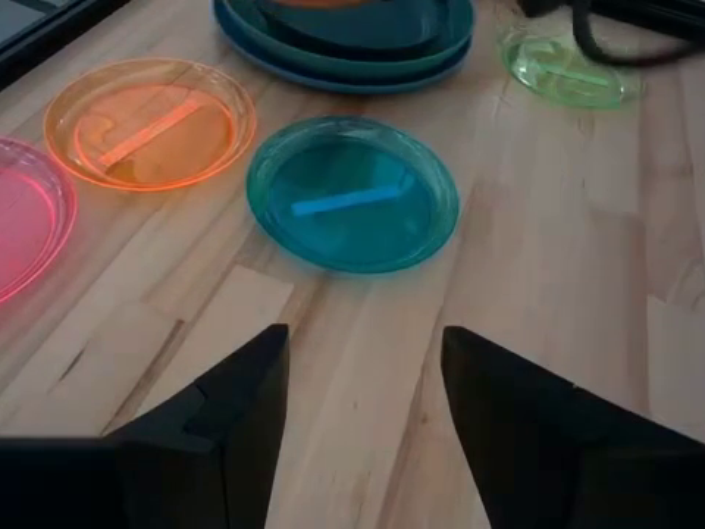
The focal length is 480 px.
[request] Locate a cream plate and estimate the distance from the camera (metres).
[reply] not in frame
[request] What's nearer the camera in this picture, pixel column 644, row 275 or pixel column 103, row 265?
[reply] pixel column 103, row 265
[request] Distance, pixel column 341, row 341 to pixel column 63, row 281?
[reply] 0.176 m
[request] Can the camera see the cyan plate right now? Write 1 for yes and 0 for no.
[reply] 1
